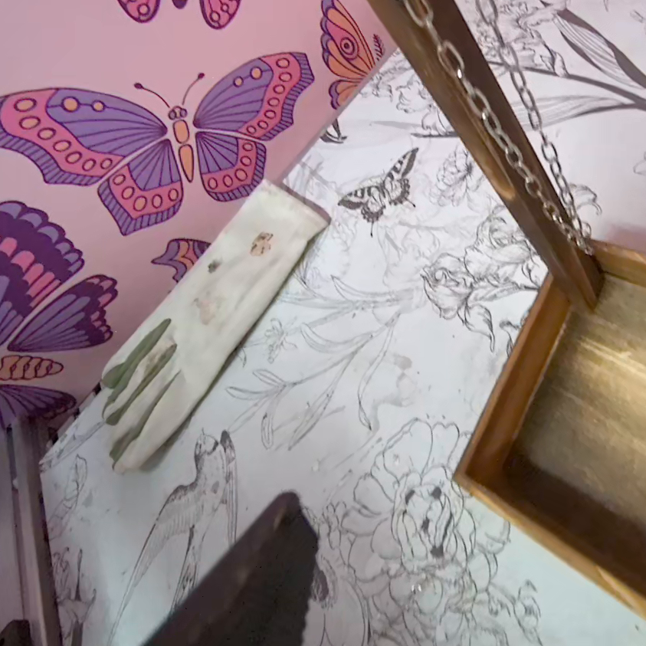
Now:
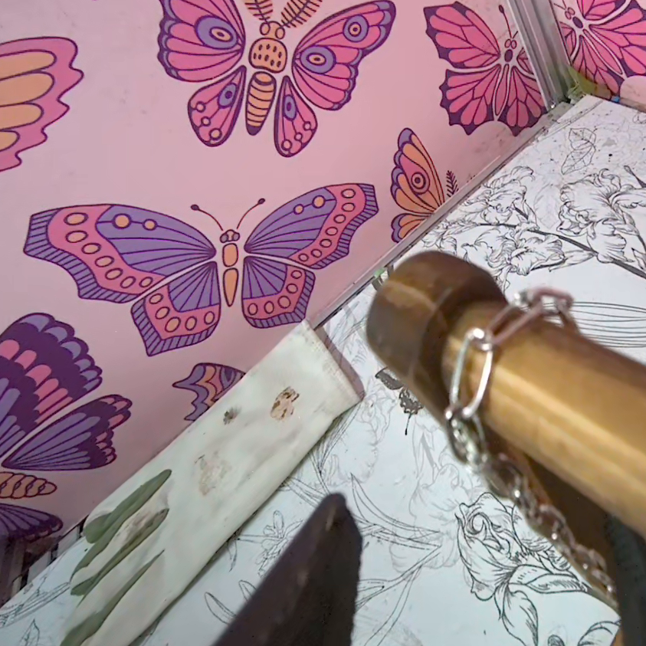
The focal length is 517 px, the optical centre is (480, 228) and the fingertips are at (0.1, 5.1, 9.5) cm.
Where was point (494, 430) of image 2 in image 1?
out of view
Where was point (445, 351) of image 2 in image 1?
out of view
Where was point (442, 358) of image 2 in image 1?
out of view
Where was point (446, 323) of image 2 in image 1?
out of view
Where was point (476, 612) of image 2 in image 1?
[445, 327]
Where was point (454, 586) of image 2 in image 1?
[426, 317]
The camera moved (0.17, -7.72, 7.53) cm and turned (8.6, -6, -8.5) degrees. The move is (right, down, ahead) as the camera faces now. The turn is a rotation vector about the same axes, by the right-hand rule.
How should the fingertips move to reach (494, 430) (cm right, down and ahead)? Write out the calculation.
Same point in image 1: out of view, so can't triangulate
Estimated depth ≈ 7.7 cm
Right of the camera ≈ 0.2 cm
Down from the camera ≈ 2.8 cm
From the fingertips = (right, down, depth) - fingertips = (0.2, 2.8, 7.7) - (0.1, 5.1, 9.5) = (0.1, -2.3, -1.8) cm
Is that point where the fingertips would close? no
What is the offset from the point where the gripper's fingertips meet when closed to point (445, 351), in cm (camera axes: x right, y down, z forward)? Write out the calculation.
Same point in image 1: out of view, so can't triangulate
Estimated depth ≈ 7.9 cm
Right of the camera = (x - centre x) × depth / focal length = (445 - 480) × 7.9 / 517 = -0.5 cm
Down from the camera = (y - centre y) × depth / focal length = (351 - 228) × 7.9 / 517 = 1.9 cm
From the fingertips = (right, down, depth) - fingertips = (-0.5, 1.9, 7.9) - (0.1, 5.1, 9.5) = (-0.6, -3.2, -1.6) cm
Is that point where the fingertips would close? no
